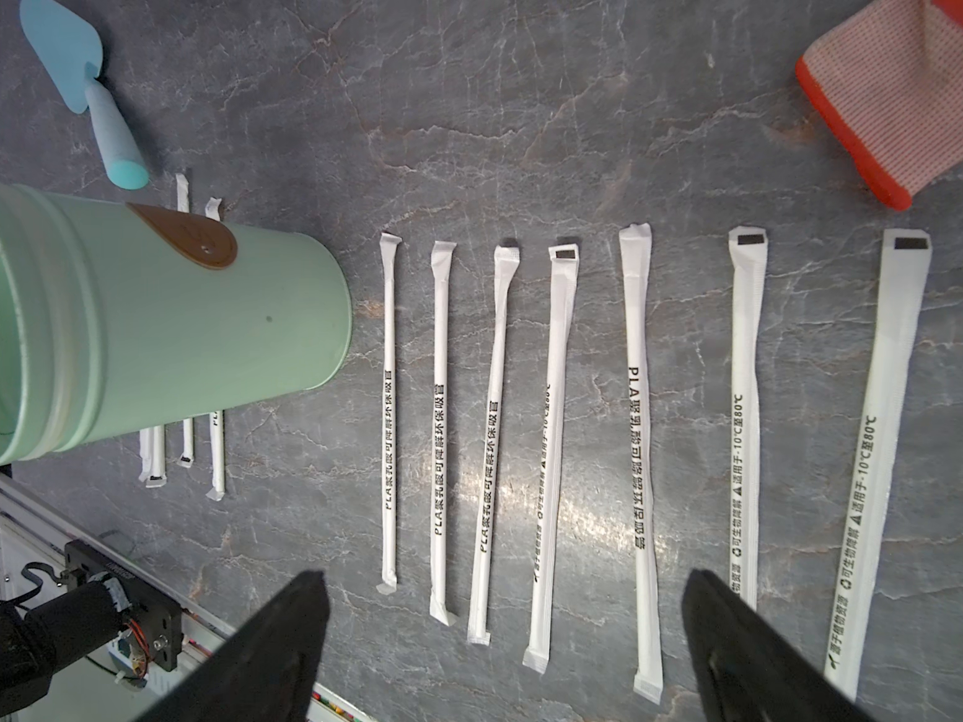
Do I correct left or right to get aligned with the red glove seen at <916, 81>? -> right
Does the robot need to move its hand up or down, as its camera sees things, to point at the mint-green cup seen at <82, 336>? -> up
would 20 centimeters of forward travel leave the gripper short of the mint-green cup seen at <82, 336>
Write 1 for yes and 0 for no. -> 0
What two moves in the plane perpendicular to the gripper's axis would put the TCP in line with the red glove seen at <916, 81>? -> 15.5 centimeters right, 10.6 centimeters up
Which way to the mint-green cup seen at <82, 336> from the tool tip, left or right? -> left
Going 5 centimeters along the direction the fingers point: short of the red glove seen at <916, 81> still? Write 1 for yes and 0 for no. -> 1
